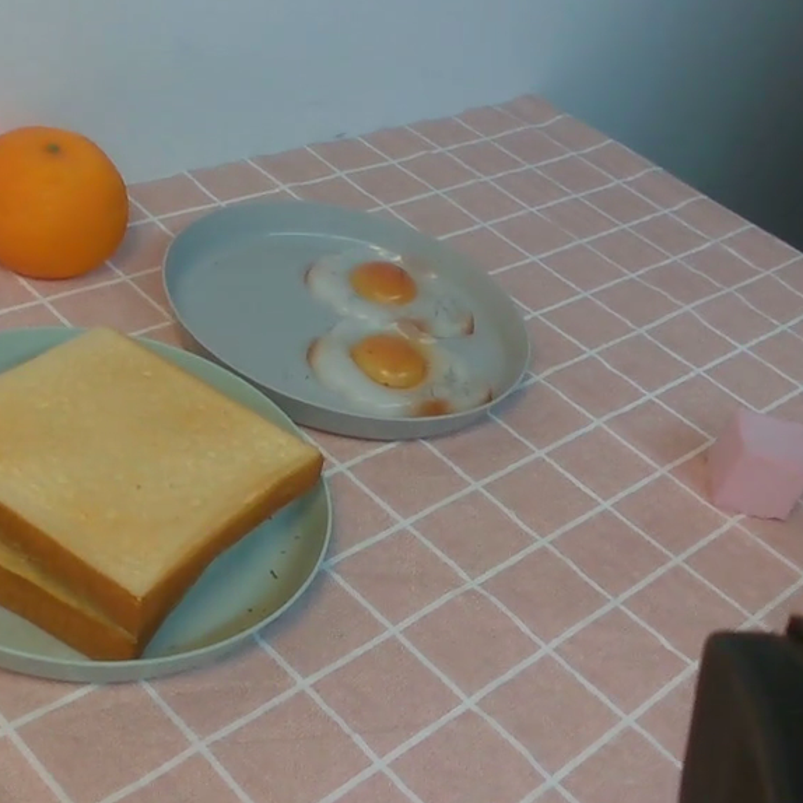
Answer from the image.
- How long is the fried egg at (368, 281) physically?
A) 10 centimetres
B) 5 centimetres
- A) 10 centimetres
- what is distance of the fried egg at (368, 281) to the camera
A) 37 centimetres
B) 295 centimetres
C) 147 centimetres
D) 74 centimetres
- D) 74 centimetres
